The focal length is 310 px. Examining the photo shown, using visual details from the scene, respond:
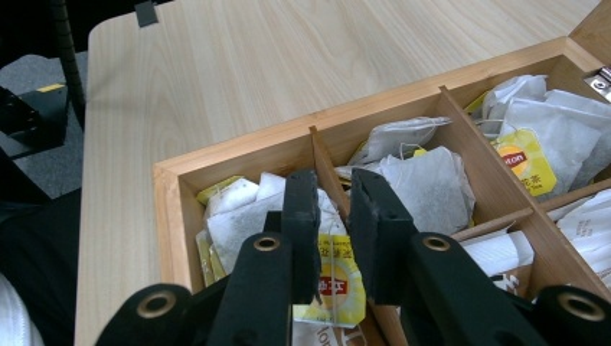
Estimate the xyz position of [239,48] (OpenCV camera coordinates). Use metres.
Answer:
(-0.063, -0.121, 0.305)

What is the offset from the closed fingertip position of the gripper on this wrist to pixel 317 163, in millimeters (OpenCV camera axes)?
(-2, -11, 47)

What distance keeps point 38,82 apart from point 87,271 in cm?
150.1

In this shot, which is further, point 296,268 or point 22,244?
point 22,244

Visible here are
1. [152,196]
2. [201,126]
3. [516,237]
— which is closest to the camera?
[516,237]

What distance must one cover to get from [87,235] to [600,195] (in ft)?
0.94

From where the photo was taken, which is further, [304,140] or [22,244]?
[22,244]

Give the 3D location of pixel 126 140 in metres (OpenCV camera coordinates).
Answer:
(-0.149, -0.027, 0.259)

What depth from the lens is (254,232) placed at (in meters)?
0.14

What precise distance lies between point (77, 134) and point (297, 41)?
112.1 cm

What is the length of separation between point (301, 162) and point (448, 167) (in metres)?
0.07

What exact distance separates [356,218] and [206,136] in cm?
19.4

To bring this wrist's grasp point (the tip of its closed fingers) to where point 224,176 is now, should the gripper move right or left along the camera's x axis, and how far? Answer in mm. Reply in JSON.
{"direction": "left", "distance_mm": 49}

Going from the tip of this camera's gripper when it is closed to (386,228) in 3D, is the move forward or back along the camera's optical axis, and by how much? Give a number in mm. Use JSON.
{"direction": "back", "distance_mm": 40}

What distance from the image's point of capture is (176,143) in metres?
0.25

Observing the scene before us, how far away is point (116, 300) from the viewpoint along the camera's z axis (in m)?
0.19

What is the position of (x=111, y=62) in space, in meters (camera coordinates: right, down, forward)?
(-0.194, -0.110, 0.313)

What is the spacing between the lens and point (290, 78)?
27.8 cm

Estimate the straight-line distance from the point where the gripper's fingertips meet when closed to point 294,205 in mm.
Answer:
34

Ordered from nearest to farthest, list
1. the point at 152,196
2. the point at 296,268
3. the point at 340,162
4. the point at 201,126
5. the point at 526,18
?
the point at 296,268 < the point at 340,162 < the point at 152,196 < the point at 201,126 < the point at 526,18

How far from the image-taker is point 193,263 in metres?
0.13

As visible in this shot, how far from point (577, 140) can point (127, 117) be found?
31.1 cm

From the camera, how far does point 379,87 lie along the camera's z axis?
262mm

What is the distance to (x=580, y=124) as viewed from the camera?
142 mm

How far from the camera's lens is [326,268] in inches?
4.42

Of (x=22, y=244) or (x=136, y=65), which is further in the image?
(x=136, y=65)

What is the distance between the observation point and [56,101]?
1151 millimetres
